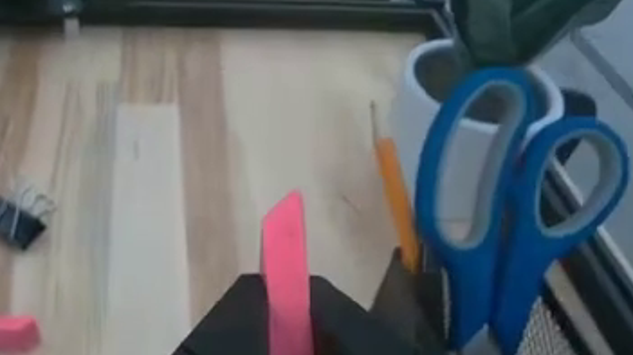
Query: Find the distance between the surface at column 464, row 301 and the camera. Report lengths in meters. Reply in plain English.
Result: The range from the camera to the surface at column 464, row 301 is 0.216 meters.
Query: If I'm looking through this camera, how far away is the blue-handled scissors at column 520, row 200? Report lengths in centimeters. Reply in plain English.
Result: The distance between the lens and the blue-handled scissors at column 520, row 200 is 21.9 centimeters.
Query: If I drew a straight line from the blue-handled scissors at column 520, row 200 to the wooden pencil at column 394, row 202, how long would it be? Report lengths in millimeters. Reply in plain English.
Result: The distance of the blue-handled scissors at column 520, row 200 from the wooden pencil at column 394, row 202 is about 43 millimeters.
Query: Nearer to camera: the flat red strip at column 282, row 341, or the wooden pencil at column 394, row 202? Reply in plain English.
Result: Between the flat red strip at column 282, row 341 and the wooden pencil at column 394, row 202, the lens is nearest to the flat red strip.
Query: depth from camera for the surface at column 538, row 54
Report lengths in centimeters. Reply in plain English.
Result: The surface at column 538, row 54 is at a depth of 32.0 centimeters.
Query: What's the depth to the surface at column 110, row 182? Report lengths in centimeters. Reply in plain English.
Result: The range from the camera to the surface at column 110, row 182 is 35.3 centimeters.
